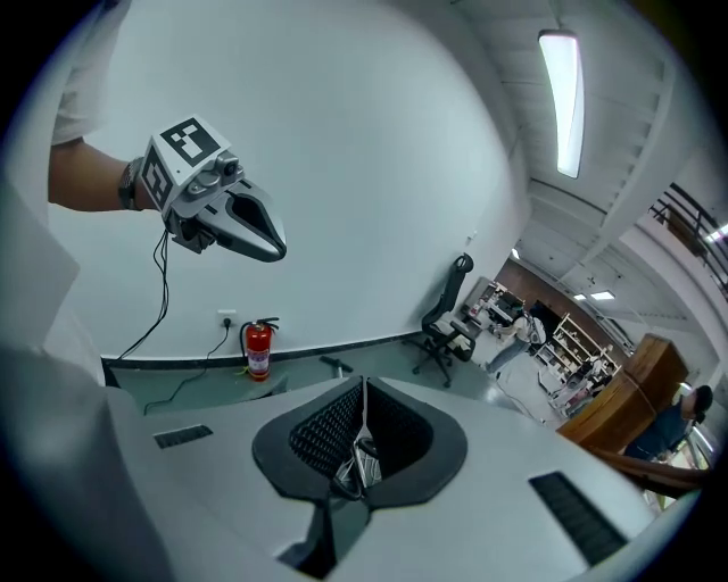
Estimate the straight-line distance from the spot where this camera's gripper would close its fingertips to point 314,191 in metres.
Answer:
0.73

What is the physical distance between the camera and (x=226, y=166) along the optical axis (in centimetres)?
13.3

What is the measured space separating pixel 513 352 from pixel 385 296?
2626mm

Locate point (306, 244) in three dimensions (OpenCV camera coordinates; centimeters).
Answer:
(-27.0, -21.8, 75.1)

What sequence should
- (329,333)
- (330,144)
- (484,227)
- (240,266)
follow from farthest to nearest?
(484,227) > (329,333) > (240,266) > (330,144)

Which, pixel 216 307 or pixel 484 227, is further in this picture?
pixel 484 227

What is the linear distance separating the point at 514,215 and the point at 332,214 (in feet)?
8.12

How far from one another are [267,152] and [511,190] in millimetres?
2236

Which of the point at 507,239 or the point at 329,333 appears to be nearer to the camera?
the point at 329,333

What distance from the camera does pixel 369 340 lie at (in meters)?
1.56

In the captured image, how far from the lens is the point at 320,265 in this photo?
85.3 centimetres

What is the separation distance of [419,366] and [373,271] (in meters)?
1.09

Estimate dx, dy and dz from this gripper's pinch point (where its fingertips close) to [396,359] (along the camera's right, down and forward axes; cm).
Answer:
(31.5, 61.9, 152.4)

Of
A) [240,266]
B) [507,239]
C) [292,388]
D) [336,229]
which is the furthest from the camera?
[507,239]

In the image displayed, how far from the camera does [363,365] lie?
4.609 ft

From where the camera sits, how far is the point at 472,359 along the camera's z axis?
2215mm

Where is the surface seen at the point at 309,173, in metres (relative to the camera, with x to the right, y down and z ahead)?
(-0.216, -0.464, 0.575)

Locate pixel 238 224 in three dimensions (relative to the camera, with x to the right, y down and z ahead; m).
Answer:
(-0.139, -0.074, 0.155)

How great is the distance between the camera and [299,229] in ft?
2.27

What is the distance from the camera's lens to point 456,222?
1205 millimetres

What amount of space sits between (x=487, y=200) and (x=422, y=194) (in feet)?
2.90

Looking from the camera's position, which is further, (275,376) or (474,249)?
(474,249)

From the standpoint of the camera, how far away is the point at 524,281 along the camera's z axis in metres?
4.40

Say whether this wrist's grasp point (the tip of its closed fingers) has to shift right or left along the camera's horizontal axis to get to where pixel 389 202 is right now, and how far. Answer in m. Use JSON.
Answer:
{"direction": "right", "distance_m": 0.133}

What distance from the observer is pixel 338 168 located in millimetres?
615

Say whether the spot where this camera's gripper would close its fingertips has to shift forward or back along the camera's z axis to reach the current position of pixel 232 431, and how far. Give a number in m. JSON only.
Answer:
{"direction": "back", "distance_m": 0.064}

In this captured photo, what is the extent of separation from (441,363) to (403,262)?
1.19 m
